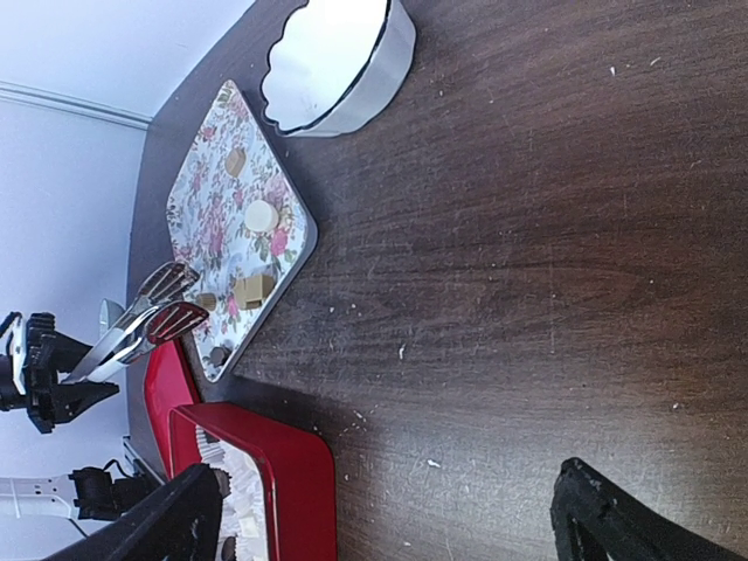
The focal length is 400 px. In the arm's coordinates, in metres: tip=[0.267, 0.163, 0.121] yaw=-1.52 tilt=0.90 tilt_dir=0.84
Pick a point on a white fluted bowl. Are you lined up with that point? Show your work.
White fluted bowl: pixel (341, 59)
Where the gripper would land, going straight down: (539, 418)
Offset right in the image ≈ -0.124 m
Offset up in the image ≈ 0.264 m
Image right, in the arm's axes = (cos(yaw), sin(yaw)) = (cos(-1.52), sin(-1.52)) = (0.051, -0.999)
Image up, in the arm's axes = (-sin(yaw), cos(yaw)) = (0.999, 0.051)
Move = offset right · image right + offset up · image up = -0.124 · (0.051, -0.999) + 0.264 · (0.999, 0.051) = (0.257, 0.137) m
Target = tip + move = (0.267, 0.163) + (0.257, 0.137) = (0.524, 0.300) m
Length of the move = √(0.257² + 0.137²) = 0.291 m
Lined up (within 0.02 m)? 0.291 ≥ 0.02, so no
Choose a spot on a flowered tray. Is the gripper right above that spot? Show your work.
Flowered tray: pixel (212, 239)
Where the gripper would land, going straight down: (539, 418)
Offset right in the image ≈ -0.336 m
Offset up in the image ≈ 0.154 m
Image right, in the arm's axes = (cos(yaw), sin(yaw)) = (cos(-1.52), sin(-1.52)) = (0.051, -0.999)
Image up, in the arm's axes = (-sin(yaw), cos(yaw)) = (0.999, 0.051)
Move = offset right · image right + offset up · image up = -0.336 · (0.051, -0.999) + 0.154 · (0.999, 0.051) = (0.137, 0.344) m
Target = tip + move = (0.267, 0.163) + (0.137, 0.344) = (0.404, 0.507) m
Length of the move = √(0.137² + 0.344²) = 0.370 m
Lined up (within 0.02 m)? 0.370 ≥ 0.02, so no
